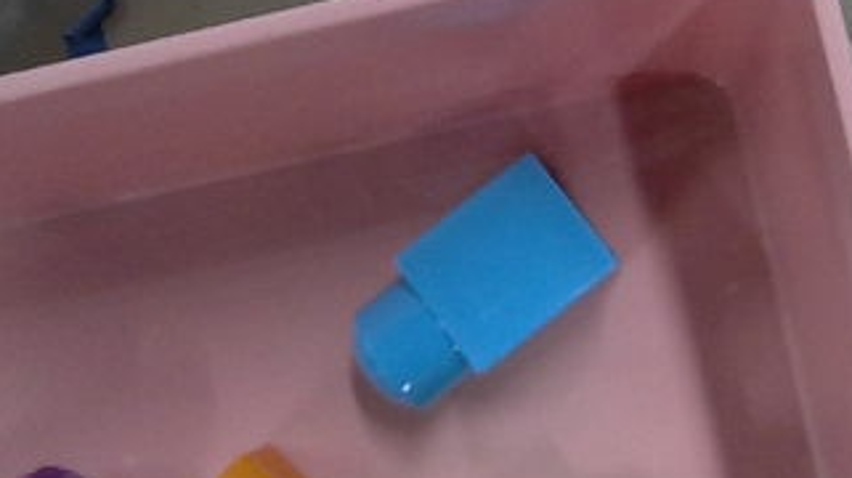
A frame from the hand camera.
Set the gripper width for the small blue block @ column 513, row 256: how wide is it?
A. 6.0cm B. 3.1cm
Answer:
B
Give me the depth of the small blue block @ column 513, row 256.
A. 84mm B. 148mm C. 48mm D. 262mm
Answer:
D
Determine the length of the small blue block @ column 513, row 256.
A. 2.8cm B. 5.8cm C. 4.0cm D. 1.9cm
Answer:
B
